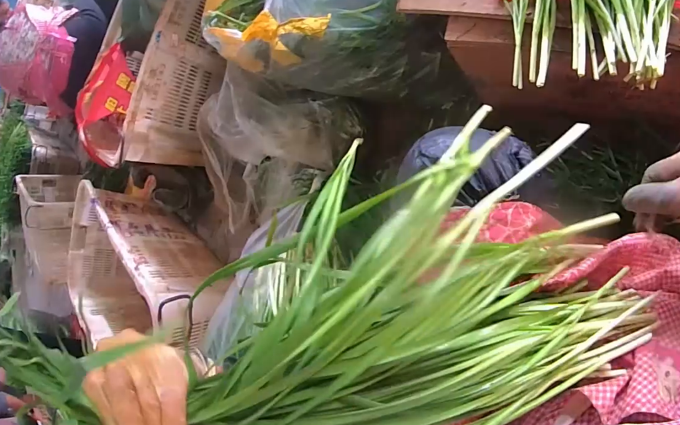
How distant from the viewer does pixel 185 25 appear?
0.871 m

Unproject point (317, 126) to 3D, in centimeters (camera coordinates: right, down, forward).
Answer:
(-4.7, -16.6, 73.1)

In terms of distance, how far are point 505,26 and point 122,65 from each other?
98.6 cm

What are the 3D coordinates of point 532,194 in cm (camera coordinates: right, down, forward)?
(33.9, -2.6, 61.2)

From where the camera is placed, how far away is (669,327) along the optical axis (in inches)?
9.83

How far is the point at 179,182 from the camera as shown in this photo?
118.4cm

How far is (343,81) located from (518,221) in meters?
0.471

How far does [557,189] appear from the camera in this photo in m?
0.587

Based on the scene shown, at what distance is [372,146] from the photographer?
2.981 feet

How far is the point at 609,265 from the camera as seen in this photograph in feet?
1.051

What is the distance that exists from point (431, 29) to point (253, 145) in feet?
1.325

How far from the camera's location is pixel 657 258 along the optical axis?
0.339 m

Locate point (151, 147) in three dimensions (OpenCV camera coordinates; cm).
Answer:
(-51.9, -15.4, 92.5)

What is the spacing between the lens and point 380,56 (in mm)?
601

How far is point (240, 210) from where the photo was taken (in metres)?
0.950
